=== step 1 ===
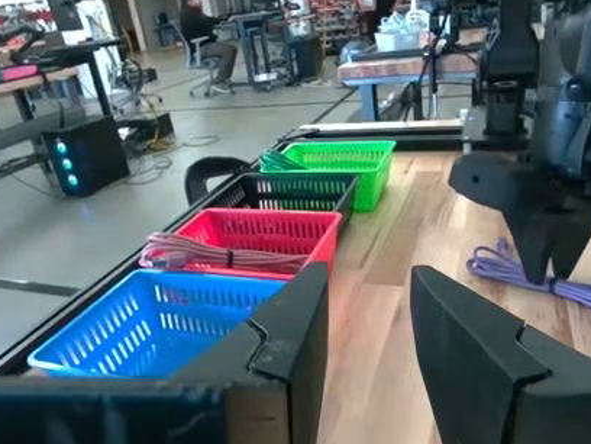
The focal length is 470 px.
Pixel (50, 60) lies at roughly 3.6 m from the camera.
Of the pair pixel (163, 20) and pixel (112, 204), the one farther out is pixel (163, 20).
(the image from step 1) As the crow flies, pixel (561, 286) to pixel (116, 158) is 4.0 m.
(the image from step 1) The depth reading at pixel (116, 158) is 3.9 m.
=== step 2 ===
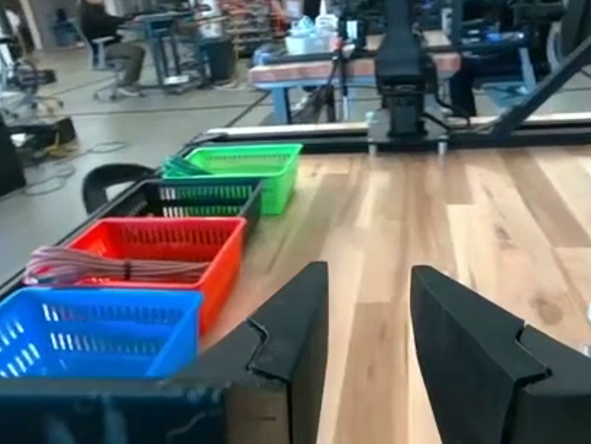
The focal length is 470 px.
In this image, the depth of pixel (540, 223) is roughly 0.5 m.
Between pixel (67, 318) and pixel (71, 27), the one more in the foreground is pixel (67, 318).
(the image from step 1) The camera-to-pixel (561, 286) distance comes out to 0.4 m.
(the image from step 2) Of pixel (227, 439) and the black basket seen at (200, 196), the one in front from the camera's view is pixel (227, 439).
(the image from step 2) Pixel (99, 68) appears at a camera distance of 5.2 m.
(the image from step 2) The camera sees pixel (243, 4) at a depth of 4.7 m.
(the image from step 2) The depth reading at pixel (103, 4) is 4.9 m.
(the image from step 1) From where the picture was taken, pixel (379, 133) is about 0.9 m away.
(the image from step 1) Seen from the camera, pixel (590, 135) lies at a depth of 0.3 m.
